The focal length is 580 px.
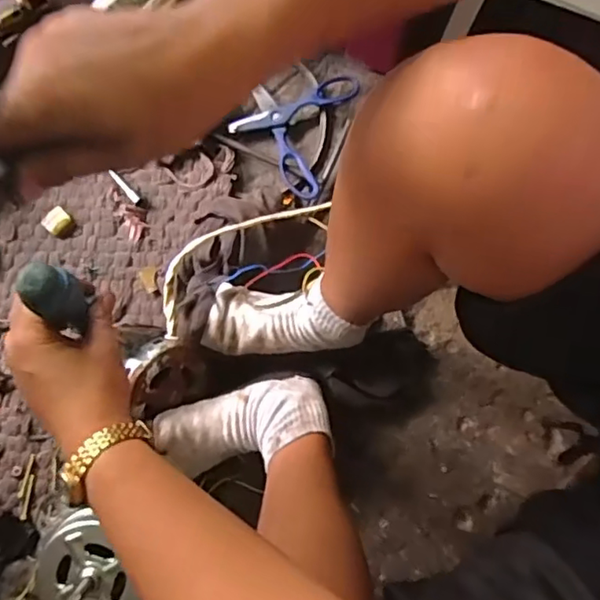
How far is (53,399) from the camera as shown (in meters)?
0.361

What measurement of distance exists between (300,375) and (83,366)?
32.5 centimetres

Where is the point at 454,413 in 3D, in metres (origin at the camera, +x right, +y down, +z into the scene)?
(0.189, 0.139, 0.721)

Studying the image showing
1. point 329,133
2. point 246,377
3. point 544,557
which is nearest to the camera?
point 544,557

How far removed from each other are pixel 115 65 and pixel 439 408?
0.588m

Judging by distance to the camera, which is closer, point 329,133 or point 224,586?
point 224,586

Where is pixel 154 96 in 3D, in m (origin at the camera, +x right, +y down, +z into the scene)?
(-0.062, -0.087, 0.242)

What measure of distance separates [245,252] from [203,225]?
0.063m

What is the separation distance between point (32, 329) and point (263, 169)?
0.440 metres

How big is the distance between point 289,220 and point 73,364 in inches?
15.32

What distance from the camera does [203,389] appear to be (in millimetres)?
644

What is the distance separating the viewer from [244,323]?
0.635 meters

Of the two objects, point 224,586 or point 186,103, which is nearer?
point 186,103

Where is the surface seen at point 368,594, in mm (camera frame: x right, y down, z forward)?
(52, 226, 449)

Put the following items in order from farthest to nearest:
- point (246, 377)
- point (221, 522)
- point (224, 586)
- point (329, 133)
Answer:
point (329, 133) > point (246, 377) > point (221, 522) > point (224, 586)

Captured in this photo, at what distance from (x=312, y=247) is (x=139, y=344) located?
0.871 ft

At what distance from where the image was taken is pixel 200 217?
70.9 cm

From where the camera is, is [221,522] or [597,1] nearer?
[221,522]

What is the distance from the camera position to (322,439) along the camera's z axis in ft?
1.839

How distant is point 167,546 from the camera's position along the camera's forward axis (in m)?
0.296

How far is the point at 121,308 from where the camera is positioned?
712 mm

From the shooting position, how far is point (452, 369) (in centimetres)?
72.7

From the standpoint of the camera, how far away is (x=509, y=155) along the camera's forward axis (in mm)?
250
